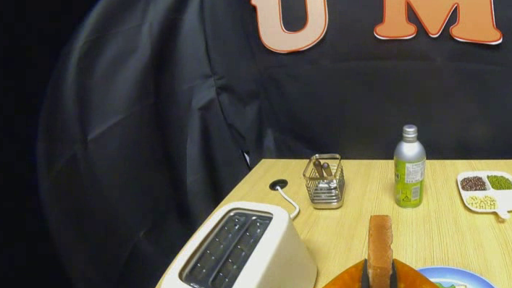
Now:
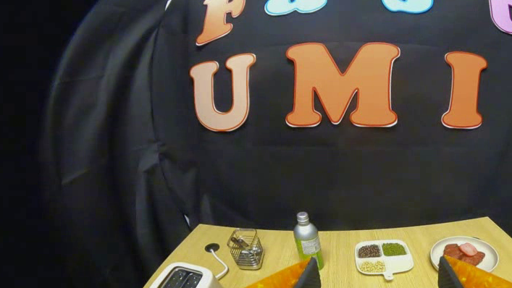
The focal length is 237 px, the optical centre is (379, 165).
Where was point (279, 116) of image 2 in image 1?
[364, 30]
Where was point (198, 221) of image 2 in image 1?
[260, 157]
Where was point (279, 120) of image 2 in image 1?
[365, 34]
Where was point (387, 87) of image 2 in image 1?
[489, 6]
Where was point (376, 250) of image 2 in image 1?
[482, 183]
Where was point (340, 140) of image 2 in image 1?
[437, 55]
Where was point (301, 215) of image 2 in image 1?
[408, 128]
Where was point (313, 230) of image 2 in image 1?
[421, 150]
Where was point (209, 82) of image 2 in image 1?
[276, 5]
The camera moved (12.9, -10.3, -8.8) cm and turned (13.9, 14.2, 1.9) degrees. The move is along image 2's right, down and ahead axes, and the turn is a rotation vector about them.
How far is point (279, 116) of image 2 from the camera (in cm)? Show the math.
Same point in image 1: (364, 30)
Lens distortion: too large to triangulate
Estimated depth ≈ 72.1 cm
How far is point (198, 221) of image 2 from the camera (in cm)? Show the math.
Same point in image 1: (260, 157)
Lens distortion: too large to triangulate
Estimated depth ≈ 85.6 cm
